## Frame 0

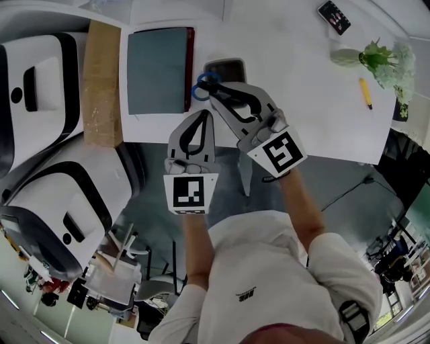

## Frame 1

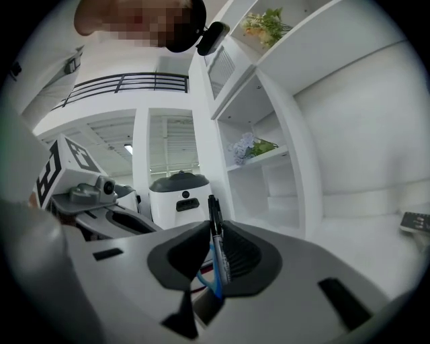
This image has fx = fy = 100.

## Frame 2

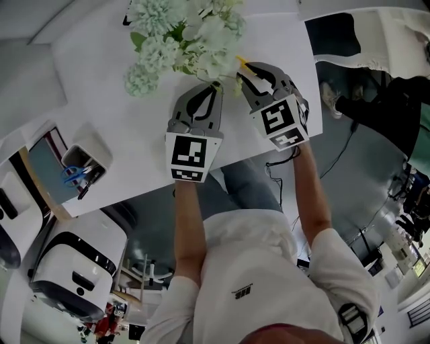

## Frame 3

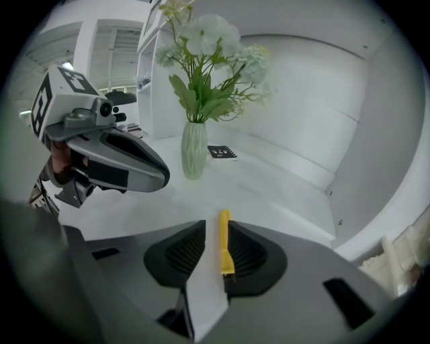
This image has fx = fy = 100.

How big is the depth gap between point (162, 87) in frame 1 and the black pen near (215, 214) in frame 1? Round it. 161 centimetres.
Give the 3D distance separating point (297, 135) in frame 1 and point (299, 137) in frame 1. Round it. 1 centimetre.
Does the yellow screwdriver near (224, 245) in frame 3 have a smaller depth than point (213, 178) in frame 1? Yes.
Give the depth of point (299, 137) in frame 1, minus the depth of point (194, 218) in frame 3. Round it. 5 centimetres.
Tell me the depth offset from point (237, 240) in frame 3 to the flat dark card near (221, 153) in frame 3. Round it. 24 centimetres.
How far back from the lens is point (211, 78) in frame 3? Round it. 38 centimetres.
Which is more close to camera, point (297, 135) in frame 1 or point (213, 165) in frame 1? Point (297, 135) in frame 1.
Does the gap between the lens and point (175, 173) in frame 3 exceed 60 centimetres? No.
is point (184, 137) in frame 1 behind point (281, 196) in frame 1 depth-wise Yes.
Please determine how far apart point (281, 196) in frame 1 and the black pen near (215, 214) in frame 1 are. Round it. 46 centimetres.
